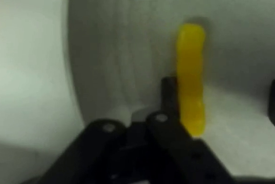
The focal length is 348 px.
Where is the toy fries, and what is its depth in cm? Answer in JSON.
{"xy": [190, 73], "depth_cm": 16.0}
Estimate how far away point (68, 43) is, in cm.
14.3
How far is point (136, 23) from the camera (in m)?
0.158
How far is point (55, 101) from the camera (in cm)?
17.3
